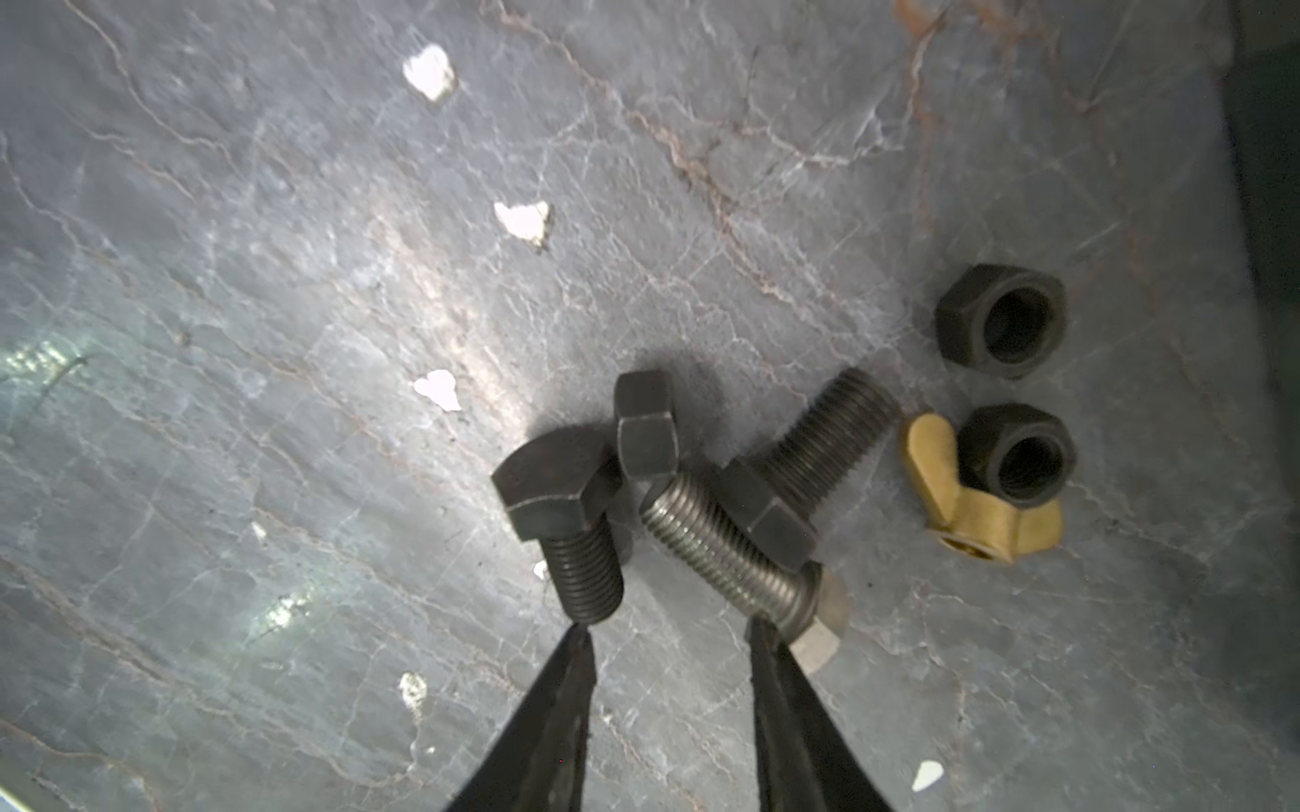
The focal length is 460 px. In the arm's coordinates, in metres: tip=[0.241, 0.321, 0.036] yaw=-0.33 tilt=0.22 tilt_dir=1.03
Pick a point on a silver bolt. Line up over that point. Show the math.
Silver bolt: at (731, 556)
Where the gripper would land: (672, 575)
Gap right in the picture ≈ 0.012 m
Gap up in the picture ≈ 0.016 m
Picture right, in the arm's axes = (cos(yaw), sin(yaw)) = (cos(-0.33), sin(-0.33)) = (0.946, -0.324)
Picture up, in the arm's axes = (-sin(yaw), cos(yaw)) = (0.324, 0.946)
Move = gap right * picture right + gap up * picture up = 0.012 * (0.946, -0.324) + 0.016 * (0.324, 0.946) = (0.017, 0.011) m
Goal = tip + move = (0.241, 0.321) + (0.017, 0.011) = (0.258, 0.332) m
Distance to move = sqrt(0.017^2 + 0.011^2) = 0.02025 m
Already lined up (within 0.02 m)? 0.02025 >= 0.02, so no
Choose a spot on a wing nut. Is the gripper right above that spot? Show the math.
Wing nut: at (978, 521)
Where the gripper would land: (672, 575)
Gap right in the picture ≈ 0.067 m
Gap up in the picture ≈ 0.022 m
Picture right, in the arm's axes = (cos(yaw), sin(yaw)) = (cos(-0.33), sin(-0.33)) = (0.946, -0.324)
Picture up, in the arm's axes = (-sin(yaw), cos(yaw)) = (0.324, 0.946)
Move = gap right * picture right + gap up * picture up = 0.067 * (0.946, -0.324) + 0.022 * (0.324, 0.946) = (0.071, -0.001) m
Goal = tip + move = (0.241, 0.321) + (0.071, -0.001) = (0.312, 0.320) m
Distance to move = sqrt(0.071^2 + (-0.001)^2) = 0.071 m
Lined up (within 0.02 m)? 0.071 >= 0.02, so no
